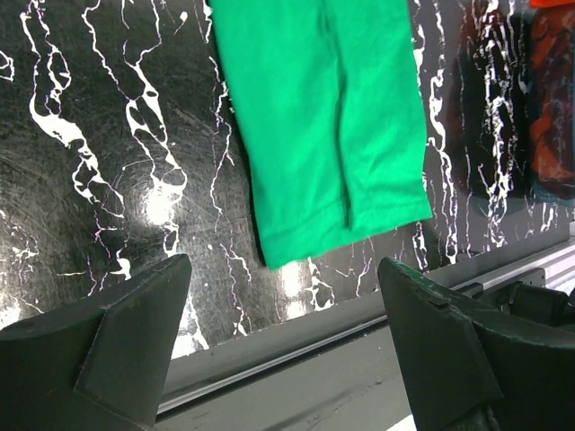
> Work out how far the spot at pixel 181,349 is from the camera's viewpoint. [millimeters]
269 millimeters
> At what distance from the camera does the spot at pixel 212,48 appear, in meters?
0.273 meters
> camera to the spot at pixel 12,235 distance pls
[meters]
0.212 meters
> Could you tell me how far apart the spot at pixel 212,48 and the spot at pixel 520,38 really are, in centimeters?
49.2 centimeters
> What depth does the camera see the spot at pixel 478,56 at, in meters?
0.461 meters
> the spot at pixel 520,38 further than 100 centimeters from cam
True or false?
False
